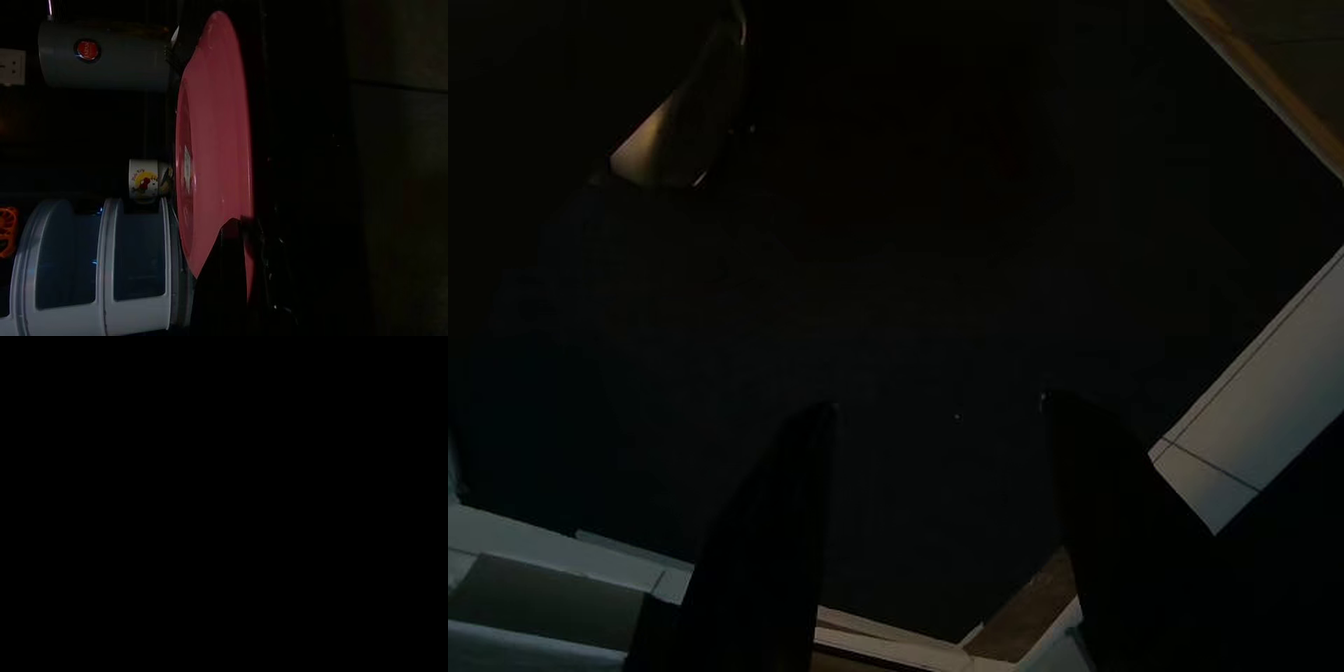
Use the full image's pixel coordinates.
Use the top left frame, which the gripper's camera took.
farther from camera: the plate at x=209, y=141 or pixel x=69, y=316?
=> pixel x=69, y=316
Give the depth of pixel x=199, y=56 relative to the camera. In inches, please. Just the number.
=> 6.1
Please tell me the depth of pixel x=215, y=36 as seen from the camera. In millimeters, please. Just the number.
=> 126
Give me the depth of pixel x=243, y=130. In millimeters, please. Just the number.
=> 116
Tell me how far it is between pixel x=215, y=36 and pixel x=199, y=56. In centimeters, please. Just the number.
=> 3.1
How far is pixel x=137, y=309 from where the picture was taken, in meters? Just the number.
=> 0.400
